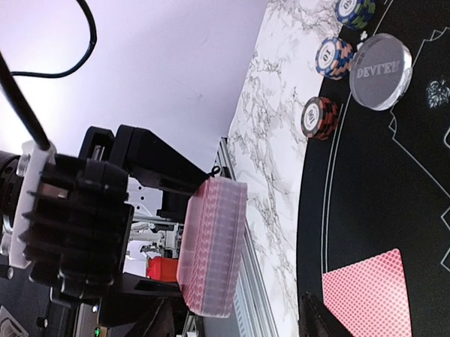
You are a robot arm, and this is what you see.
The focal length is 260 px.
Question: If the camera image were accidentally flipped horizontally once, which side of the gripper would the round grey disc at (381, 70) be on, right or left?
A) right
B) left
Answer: B

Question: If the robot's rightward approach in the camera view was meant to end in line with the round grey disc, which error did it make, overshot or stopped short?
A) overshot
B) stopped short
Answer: B

